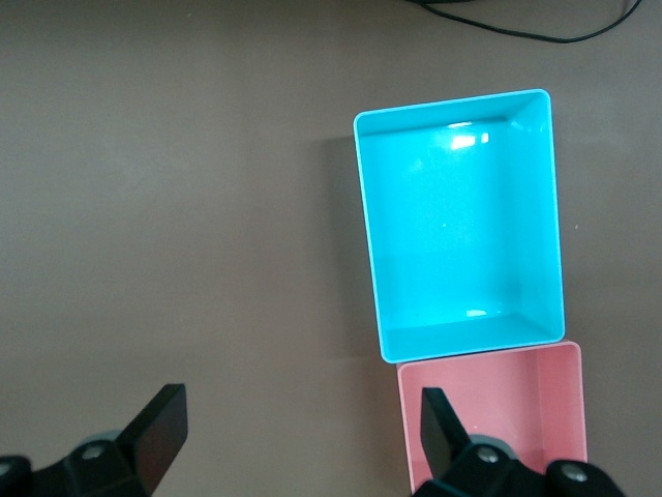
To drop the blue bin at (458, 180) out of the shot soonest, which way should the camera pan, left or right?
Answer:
left
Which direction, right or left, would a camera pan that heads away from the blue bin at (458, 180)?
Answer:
left
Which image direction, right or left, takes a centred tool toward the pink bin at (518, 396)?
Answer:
right
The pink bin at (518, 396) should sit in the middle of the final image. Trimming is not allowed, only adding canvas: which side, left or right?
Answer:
right
